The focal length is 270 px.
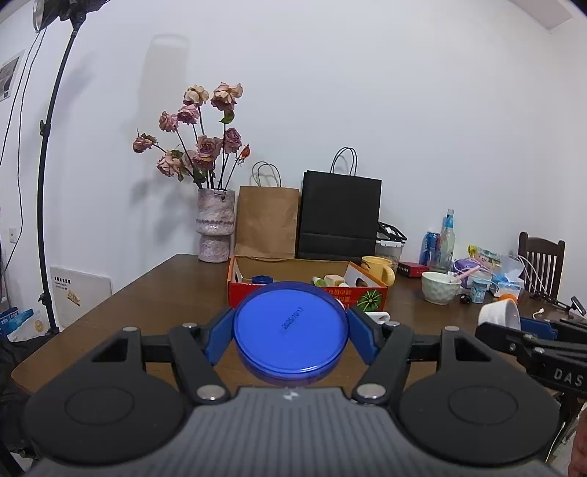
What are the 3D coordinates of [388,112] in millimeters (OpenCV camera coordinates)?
(368, -506, 912)

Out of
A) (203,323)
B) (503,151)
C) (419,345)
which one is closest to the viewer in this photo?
(419,345)

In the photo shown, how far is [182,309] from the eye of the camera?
50.1cm

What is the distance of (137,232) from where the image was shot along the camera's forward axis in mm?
963

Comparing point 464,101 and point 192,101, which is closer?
point 192,101

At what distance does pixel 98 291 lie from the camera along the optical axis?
988 mm

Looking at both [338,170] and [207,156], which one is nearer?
[207,156]

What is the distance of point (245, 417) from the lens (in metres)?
0.051

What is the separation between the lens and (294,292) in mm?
158

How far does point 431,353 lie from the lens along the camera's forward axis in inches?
3.53

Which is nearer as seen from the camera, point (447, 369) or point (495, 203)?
point (447, 369)

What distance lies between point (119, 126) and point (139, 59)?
12.42 inches

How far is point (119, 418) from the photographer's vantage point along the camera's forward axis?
0.042 m

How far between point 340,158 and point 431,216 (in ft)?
1.408

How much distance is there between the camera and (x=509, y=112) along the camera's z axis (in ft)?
2.968

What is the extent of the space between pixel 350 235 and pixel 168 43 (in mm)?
1079

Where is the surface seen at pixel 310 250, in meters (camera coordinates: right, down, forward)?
(0.060, 0.018, 0.878)

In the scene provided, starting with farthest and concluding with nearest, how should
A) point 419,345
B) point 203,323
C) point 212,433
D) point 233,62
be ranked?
point 233,62 → point 203,323 → point 419,345 → point 212,433

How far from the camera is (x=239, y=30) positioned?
834 mm

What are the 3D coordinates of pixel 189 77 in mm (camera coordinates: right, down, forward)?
(-398, -651, 866)

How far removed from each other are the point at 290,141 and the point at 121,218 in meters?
0.729

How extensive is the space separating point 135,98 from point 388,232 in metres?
1.115
